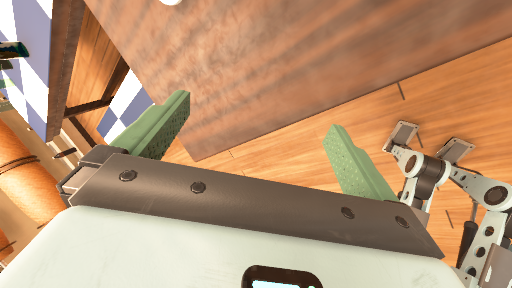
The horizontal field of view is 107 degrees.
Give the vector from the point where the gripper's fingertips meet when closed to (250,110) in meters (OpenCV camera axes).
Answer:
(-0.017, -0.060, 0.301)

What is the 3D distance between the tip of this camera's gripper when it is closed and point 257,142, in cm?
138.1

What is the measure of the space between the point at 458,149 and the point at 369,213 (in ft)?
4.05

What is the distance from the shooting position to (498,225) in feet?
1.79

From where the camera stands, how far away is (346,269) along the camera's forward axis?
0.160 feet

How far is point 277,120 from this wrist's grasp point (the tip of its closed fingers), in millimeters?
283

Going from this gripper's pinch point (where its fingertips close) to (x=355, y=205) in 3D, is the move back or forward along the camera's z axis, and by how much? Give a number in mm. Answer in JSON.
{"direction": "back", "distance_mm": 83}

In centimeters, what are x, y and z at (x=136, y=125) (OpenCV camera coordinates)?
(-6.0, -0.9, 9.5)

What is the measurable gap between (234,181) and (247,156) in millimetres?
1605

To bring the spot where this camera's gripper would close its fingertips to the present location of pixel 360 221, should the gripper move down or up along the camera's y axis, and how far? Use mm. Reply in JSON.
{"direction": "down", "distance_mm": 45}

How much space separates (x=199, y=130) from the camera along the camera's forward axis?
1.907 feet

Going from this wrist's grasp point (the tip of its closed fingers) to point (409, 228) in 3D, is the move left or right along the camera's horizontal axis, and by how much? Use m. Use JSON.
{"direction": "right", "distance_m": 0.049}

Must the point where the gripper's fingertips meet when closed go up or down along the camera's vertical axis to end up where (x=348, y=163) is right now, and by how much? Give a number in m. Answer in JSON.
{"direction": "down", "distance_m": 0.032}

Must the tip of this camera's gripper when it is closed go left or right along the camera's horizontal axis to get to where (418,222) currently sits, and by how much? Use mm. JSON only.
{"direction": "right", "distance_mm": 54}

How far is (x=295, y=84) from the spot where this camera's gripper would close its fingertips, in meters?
0.25

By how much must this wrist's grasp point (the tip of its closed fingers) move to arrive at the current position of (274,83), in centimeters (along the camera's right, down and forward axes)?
(3.4, -10.5, 24.0)

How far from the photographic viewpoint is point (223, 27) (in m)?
0.39

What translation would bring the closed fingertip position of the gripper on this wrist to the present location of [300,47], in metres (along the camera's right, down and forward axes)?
(0.074, -0.150, 0.184)

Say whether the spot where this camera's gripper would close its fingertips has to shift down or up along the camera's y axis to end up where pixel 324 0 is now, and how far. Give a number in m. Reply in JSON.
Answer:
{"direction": "up", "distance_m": 0.198}

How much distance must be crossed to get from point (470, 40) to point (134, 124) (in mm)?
378
